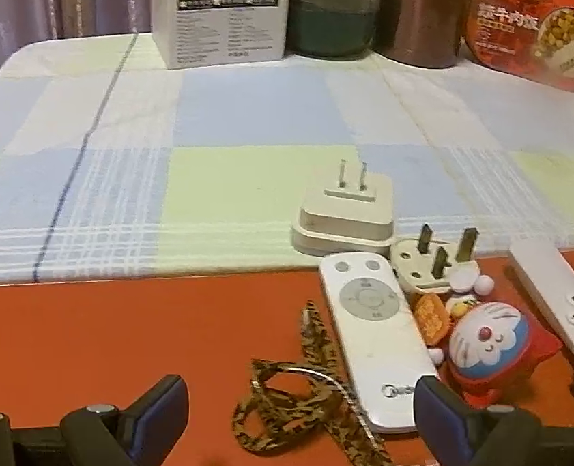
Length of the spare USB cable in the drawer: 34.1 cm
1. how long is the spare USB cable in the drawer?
34.1 cm
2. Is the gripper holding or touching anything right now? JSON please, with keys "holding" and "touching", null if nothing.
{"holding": null, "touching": null}
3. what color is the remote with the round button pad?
white
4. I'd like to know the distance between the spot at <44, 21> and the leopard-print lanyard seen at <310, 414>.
1.436 m.
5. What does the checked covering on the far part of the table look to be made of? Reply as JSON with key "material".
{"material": "fabric"}
